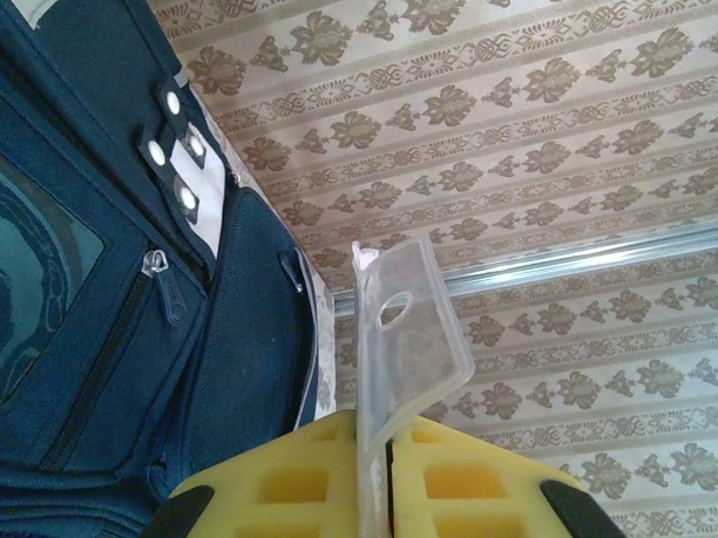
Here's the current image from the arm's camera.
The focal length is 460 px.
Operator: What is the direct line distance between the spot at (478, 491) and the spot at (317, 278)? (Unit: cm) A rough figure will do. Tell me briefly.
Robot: Around 81 cm.
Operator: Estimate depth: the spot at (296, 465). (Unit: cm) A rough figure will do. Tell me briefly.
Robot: Approximately 7 cm.
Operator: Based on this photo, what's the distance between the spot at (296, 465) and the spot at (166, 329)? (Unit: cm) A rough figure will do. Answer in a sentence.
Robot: The distance is about 18 cm.
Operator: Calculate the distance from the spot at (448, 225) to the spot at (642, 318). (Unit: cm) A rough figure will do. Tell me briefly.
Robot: About 40 cm.
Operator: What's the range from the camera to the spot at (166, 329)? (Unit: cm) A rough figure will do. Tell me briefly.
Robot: 23 cm, roughly.
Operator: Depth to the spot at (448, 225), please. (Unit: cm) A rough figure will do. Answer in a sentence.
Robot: Its depth is about 84 cm.
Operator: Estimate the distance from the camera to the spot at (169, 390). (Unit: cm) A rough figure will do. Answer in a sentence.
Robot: Its depth is about 23 cm.
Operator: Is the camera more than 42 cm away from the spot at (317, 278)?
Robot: yes
